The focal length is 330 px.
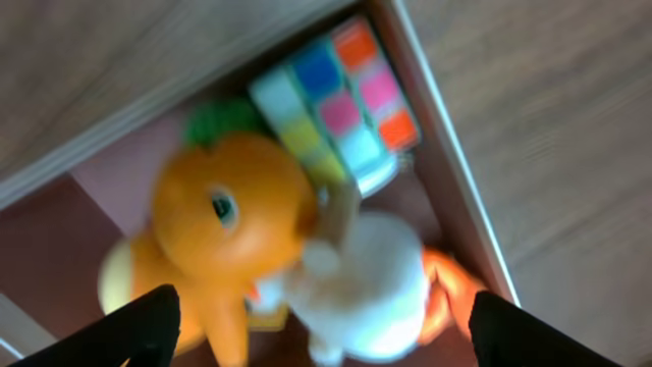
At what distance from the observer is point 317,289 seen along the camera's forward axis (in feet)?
0.527

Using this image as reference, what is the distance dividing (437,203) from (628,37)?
0.488ft

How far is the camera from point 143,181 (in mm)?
202

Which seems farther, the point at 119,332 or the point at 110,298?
the point at 110,298

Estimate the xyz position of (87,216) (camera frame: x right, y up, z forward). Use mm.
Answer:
(-142, -19, 192)

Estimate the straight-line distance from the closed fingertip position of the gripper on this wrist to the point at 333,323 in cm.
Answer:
7.2

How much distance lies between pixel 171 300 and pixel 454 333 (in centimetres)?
17.0

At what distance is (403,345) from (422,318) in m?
0.016

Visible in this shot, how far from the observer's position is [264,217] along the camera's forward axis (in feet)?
0.372

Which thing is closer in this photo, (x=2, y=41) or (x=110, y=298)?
(x=110, y=298)

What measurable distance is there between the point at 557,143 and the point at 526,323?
7.43 inches

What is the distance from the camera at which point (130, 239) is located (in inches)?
5.94

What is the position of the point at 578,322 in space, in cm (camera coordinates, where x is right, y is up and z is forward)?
(21.4, -11.8, 28.1)

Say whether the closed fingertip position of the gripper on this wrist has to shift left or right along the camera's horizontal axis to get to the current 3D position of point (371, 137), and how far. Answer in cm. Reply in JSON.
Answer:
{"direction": "right", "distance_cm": 1.9}

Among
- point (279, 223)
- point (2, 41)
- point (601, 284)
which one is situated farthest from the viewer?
point (601, 284)

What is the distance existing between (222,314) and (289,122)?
88 mm

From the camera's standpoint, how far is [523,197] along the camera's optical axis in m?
0.230

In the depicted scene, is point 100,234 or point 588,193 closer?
point 100,234

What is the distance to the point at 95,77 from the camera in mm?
180

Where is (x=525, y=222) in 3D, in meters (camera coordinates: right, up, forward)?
(0.142, -0.027, 0.238)

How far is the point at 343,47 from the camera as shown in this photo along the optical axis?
13.0cm

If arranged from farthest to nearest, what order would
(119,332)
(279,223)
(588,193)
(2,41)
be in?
1. (588,193)
2. (2,41)
3. (279,223)
4. (119,332)

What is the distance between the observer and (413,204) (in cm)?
22.4

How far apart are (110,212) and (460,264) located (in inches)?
8.67

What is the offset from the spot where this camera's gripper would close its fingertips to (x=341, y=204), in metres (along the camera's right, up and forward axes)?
(0.006, 0.026, 0.044)

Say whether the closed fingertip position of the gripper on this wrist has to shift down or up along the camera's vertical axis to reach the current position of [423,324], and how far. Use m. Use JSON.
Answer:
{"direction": "down", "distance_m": 0.041}

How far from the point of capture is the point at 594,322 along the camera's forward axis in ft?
0.927
